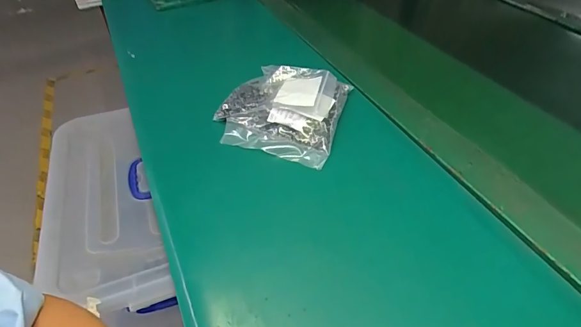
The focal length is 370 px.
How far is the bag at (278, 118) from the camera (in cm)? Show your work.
Edges: (214, 113), (331, 145)
True span ~ 15.6 cm
Span in the image = sqrt((331 - 214)**2 + (145 - 113)**2) = 121 px
Depth = focal length * true span / span in the image = 370 * 15.6 / 121 = 47.7 cm
